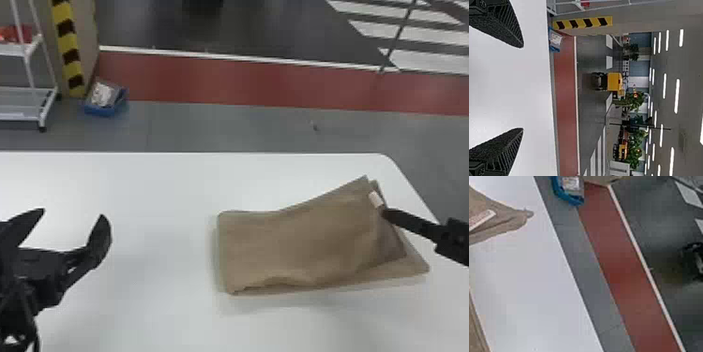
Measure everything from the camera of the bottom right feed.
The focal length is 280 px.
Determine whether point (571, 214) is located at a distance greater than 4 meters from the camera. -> no
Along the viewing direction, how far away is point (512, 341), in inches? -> 15.5
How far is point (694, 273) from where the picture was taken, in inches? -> 179.9
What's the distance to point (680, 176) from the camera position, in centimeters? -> 696.6
